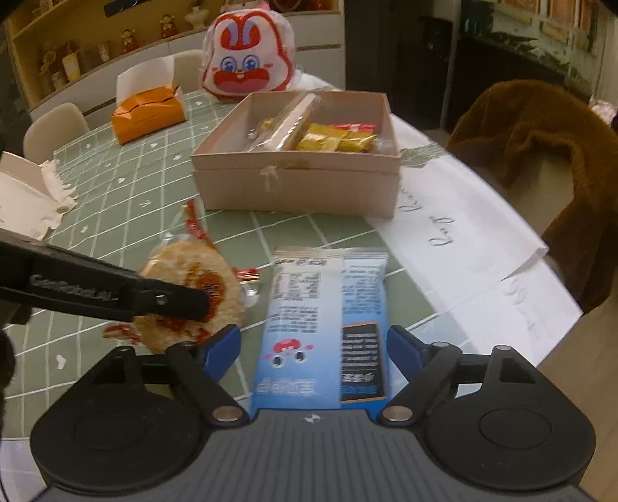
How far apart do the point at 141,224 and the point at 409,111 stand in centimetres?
239.7

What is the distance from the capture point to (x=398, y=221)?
27.0 centimetres

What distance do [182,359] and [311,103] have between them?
33.9 cm

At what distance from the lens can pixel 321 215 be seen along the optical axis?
27.9 centimetres

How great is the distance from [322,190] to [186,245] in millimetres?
140

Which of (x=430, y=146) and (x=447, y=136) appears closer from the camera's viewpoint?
(x=430, y=146)

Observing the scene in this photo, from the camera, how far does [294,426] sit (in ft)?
0.173

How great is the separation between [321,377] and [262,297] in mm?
82

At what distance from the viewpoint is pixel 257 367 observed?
17.3 cm

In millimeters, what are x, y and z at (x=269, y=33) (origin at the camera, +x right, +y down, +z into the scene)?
(-85, -451, 436)

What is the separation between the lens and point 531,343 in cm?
17.7

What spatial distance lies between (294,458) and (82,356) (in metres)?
0.250

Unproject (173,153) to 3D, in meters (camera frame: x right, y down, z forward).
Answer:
(-0.223, -0.173, 0.404)

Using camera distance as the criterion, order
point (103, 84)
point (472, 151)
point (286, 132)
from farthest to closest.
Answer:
point (103, 84)
point (472, 151)
point (286, 132)

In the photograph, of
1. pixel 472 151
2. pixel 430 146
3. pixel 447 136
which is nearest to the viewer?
pixel 430 146

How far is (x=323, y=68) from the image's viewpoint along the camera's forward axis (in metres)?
1.264

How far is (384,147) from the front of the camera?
0.303 metres

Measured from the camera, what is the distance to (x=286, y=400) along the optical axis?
0.513 feet

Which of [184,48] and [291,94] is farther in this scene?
[184,48]

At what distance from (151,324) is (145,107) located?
0.515 m

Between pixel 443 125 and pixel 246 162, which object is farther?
pixel 443 125

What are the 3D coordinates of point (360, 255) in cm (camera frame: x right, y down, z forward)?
(3.7, -0.3, 22.1)

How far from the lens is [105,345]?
0.194 m
